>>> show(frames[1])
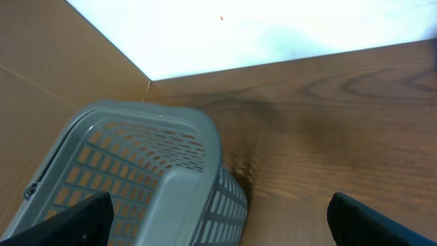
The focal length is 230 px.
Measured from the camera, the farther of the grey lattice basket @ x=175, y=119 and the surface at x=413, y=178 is the surface at x=413, y=178.
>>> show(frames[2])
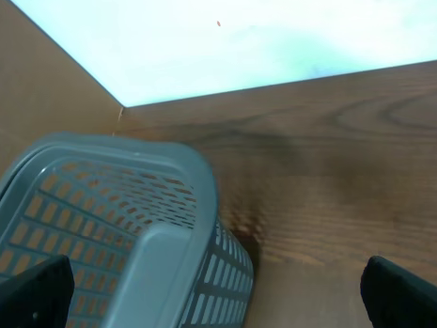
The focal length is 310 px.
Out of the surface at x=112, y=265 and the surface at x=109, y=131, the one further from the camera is the surface at x=109, y=131.
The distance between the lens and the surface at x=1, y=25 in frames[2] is 53.5 centimeters.
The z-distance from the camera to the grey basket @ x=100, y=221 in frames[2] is 48.1 centimeters.
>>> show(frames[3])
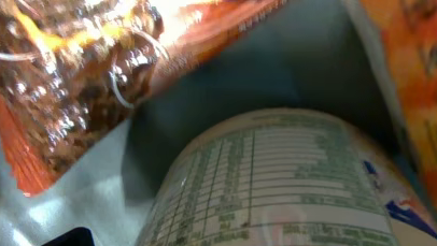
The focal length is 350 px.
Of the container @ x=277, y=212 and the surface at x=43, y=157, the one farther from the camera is the surface at x=43, y=157.
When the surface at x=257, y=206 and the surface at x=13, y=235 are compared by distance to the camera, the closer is the surface at x=257, y=206.
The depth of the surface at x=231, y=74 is 9.2 centimeters.
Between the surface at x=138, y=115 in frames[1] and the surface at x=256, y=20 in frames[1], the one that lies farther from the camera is the surface at x=256, y=20 in frames[1].
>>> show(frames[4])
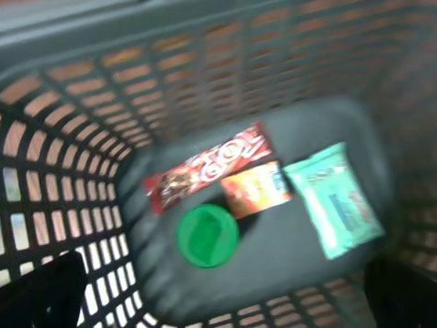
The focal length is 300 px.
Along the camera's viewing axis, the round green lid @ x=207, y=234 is 30.4 centimeters out.
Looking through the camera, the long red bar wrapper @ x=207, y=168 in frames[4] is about 38.1 centimeters away.
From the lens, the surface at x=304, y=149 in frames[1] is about 47.7 centimeters away.
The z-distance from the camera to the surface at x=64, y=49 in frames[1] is 54.9 centimeters.
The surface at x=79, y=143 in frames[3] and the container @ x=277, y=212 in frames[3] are 5.5 centimeters apart.
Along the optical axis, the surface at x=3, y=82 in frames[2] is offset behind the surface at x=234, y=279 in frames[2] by 18.8 centimeters.
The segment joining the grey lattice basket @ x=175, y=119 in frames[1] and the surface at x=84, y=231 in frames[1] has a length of 21.1 centimeters.
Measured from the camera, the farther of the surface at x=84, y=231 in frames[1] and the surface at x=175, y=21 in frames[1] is the surface at x=175, y=21 in frames[1].
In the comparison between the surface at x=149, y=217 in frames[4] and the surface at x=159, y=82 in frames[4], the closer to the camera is the surface at x=159, y=82 in frames[4].
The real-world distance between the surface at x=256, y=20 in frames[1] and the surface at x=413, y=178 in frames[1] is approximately 42.8 centimeters.
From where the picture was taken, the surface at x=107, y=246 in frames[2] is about 49.8 centimeters away.
